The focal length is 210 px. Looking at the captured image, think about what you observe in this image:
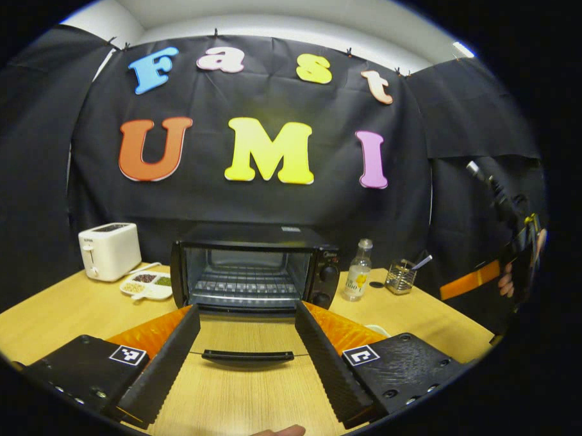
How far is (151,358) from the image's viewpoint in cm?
5.4

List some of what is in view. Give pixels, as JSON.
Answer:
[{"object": "door handle", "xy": [247, 355]}]

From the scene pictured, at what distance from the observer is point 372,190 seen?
0.812m

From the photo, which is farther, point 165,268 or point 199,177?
point 199,177

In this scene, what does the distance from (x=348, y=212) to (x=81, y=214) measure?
1.119 metres

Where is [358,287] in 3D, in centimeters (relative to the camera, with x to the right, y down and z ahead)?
(17.5, 19.2, 46.4)

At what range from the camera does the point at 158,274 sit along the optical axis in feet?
1.570

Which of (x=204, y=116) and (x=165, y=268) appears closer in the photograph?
(x=165, y=268)

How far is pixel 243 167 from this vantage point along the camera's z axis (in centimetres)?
69.8

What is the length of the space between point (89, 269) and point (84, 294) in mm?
92

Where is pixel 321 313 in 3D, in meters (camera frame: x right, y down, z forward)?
(0.024, 0.073, 0.125)

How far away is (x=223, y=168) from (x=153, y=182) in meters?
0.268

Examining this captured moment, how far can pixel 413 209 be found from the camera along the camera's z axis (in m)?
0.853

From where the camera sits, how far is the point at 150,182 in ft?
1.975

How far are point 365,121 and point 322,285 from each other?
818 millimetres

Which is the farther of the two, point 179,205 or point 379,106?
point 379,106

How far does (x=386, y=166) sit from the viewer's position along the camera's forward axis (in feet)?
2.676

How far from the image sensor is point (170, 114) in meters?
0.606
